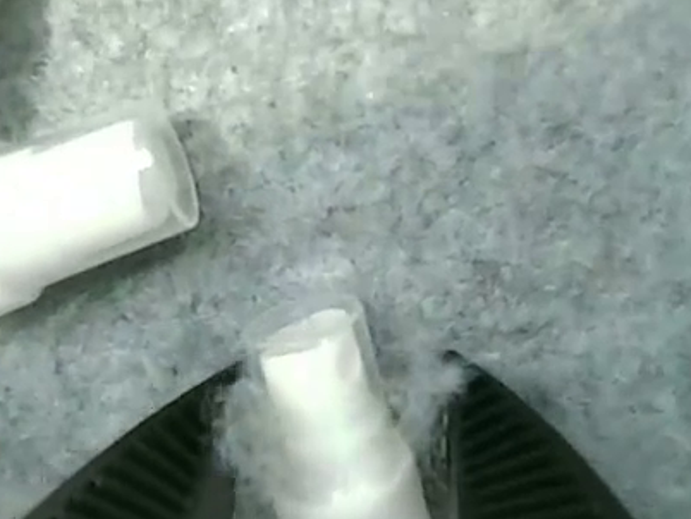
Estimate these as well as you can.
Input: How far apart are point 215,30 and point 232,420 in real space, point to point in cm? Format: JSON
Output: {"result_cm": 5.7}
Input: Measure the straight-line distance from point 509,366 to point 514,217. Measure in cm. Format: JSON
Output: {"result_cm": 2.4}
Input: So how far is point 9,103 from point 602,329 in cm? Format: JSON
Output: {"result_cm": 9.4}
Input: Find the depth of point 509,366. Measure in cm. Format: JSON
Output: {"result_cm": 12.3}
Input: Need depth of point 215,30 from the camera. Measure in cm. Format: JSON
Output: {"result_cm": 10.7}
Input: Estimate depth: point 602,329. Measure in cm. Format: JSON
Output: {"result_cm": 12.2}
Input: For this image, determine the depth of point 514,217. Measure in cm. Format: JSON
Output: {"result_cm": 11.6}
